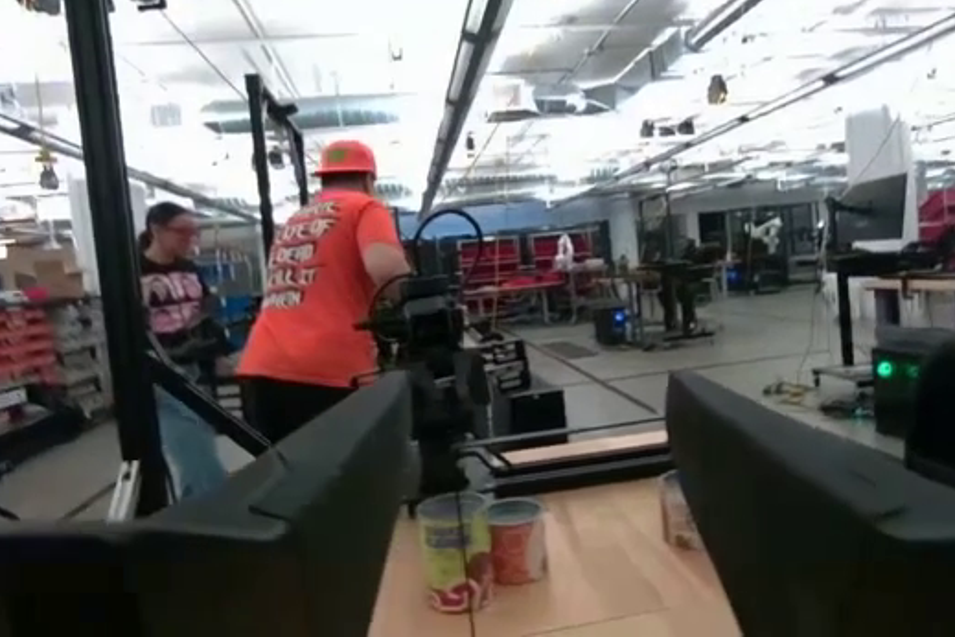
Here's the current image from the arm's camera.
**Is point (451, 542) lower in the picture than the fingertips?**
Yes

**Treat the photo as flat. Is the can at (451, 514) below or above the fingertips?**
Below

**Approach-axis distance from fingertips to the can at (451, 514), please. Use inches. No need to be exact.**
13 inches

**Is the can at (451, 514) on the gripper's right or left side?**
Left

